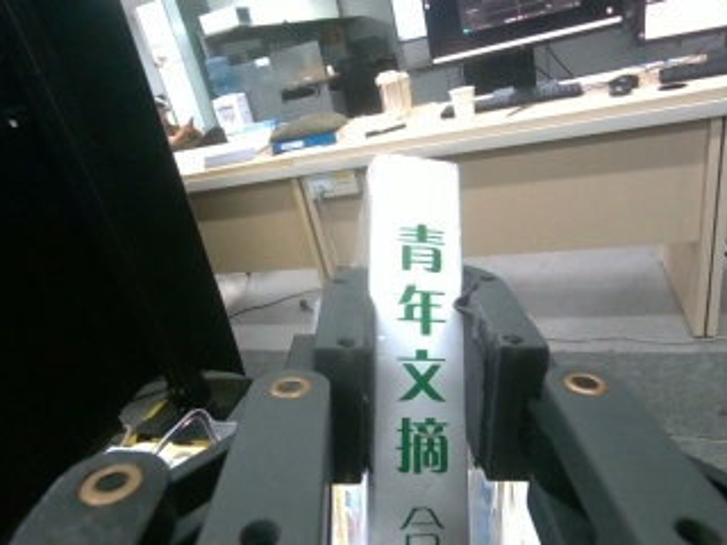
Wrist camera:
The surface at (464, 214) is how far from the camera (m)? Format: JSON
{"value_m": 1.531}
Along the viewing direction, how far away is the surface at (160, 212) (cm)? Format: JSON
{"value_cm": 136.4}
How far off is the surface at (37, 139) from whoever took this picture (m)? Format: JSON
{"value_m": 1.318}
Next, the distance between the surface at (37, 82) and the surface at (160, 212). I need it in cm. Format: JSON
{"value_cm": 41.8}
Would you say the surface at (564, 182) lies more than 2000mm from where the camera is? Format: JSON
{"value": false}
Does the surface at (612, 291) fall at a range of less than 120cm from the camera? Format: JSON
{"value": false}
